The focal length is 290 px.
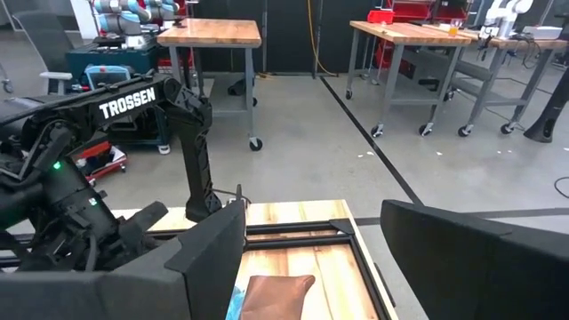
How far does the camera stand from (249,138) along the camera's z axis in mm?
2650

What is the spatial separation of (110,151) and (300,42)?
10.783 ft

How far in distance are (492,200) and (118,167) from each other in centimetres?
294.1

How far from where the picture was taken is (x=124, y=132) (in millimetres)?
2550

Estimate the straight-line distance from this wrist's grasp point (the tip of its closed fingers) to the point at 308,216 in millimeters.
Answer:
772

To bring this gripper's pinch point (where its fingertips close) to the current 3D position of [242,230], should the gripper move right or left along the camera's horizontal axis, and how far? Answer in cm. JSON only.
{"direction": "left", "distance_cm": 2.6}

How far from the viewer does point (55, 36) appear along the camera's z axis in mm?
2415

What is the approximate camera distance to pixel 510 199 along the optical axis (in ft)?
7.363

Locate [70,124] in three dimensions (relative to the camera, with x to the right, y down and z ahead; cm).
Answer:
(-24.4, -4.2, 32.3)

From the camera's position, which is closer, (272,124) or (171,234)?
(171,234)

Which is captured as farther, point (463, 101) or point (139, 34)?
point (463, 101)

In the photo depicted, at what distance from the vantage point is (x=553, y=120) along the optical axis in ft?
9.880

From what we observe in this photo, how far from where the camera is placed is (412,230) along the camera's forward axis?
0.275 ft

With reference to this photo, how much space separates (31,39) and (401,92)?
10.978 feet

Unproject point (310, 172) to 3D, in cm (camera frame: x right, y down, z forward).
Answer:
(20.8, 9.5, 239.6)

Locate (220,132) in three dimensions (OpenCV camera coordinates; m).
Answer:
(-0.670, -0.292, 2.938)

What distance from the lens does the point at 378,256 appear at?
1679mm

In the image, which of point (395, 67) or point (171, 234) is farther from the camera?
point (395, 67)

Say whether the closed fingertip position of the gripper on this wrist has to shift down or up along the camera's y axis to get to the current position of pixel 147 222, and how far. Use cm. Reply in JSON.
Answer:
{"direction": "down", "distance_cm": 5.3}

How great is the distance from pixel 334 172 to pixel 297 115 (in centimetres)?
121.9

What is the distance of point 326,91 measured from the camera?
13.638ft

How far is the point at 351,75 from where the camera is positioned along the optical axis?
12.529ft

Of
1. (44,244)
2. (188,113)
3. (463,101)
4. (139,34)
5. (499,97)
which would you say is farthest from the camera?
(463,101)

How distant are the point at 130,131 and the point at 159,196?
35.28 inches

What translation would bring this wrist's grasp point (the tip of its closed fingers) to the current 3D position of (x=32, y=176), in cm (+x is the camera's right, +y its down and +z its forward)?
(-27.3, -0.3, 18.5)

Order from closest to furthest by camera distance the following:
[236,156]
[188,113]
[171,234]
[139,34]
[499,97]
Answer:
[188,113] < [171,234] < [139,34] < [236,156] < [499,97]

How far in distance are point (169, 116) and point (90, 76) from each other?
2.069 m
